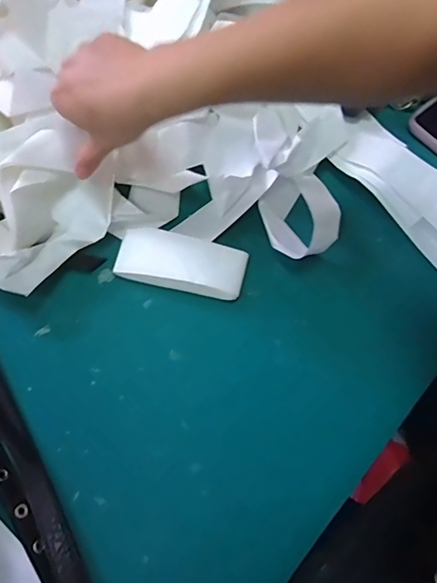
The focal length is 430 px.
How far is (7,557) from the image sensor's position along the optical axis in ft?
1.027

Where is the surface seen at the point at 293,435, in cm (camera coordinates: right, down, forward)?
(6.4, 12.4, 38.9)

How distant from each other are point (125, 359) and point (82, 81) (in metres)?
0.228

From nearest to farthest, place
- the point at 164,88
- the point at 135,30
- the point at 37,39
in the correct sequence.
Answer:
1. the point at 164,88
2. the point at 37,39
3. the point at 135,30

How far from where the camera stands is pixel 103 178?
15.73 inches

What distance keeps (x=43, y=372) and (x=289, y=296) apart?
9.17 inches

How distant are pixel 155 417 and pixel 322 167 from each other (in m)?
0.302

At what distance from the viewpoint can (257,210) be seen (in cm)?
43.2

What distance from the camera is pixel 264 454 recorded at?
382mm

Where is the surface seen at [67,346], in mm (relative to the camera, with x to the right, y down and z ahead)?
(-135, 48, 376)

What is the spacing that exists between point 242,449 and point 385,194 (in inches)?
10.92

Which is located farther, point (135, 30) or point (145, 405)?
point (135, 30)

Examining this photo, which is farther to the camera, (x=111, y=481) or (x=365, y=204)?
(x=365, y=204)

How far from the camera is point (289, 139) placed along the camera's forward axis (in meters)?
0.425

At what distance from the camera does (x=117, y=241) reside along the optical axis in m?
0.413

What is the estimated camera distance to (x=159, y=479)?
1.167ft

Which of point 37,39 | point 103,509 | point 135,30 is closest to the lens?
point 103,509

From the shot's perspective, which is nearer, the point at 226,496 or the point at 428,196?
the point at 226,496

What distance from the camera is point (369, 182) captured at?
1.432 ft

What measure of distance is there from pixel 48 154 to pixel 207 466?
0.303 metres

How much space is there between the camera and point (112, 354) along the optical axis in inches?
14.78

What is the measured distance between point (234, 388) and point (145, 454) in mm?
95

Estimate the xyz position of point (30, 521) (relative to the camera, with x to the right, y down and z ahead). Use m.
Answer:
(-0.140, 0.170, 0.319)
